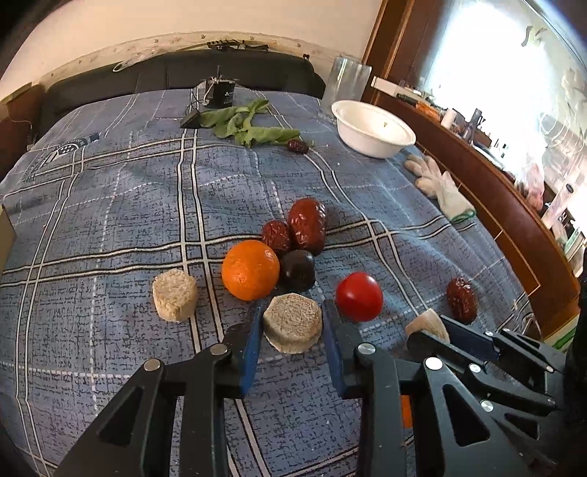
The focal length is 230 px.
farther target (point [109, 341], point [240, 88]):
point [240, 88]
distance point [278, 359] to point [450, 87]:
125.5 cm
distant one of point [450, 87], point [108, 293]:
point [450, 87]
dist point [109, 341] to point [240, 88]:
58.7 cm
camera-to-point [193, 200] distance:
17.5 cm
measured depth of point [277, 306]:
11.0 cm
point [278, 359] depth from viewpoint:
11.5 cm
